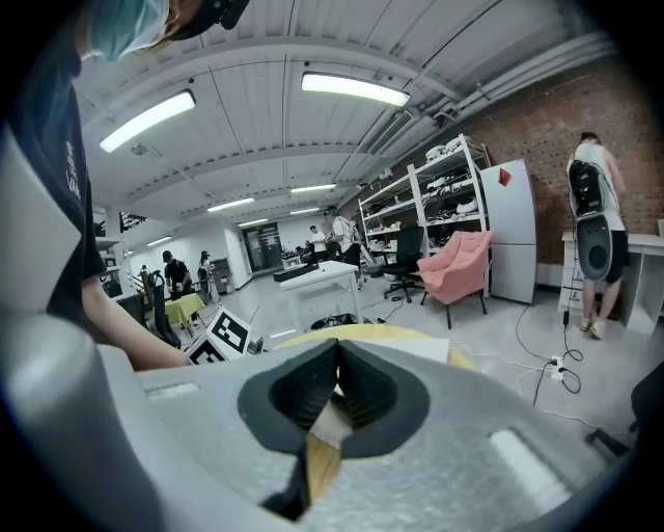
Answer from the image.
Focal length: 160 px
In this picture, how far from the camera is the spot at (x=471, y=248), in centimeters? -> Around 149.3 cm
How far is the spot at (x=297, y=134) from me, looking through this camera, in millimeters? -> Around 2302 mm
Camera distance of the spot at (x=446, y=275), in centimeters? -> Around 130.3 cm
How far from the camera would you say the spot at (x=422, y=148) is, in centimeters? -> Around 257.7 cm
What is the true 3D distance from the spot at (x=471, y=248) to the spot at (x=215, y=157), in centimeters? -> Around 422.9 cm
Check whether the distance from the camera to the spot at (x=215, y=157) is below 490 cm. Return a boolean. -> True
